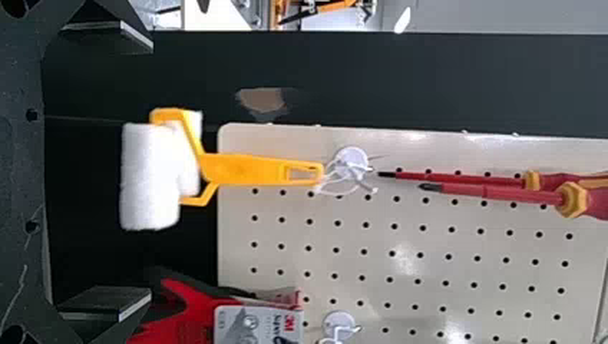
Query: What is the distance between the screwdrivers at column 502, row 188 and the spot at pixel column 570, row 316, measured point to point in inches?
Result: 8.4 inches
Query: The screwdrivers at column 502, row 188 is how far from the camera in inches?
Result: 8.9 inches
Query: what is distance between the yellow paint roller at column 178, row 175 and the spot at pixel column 551, row 50
(in inches)
Result: 15.4 inches
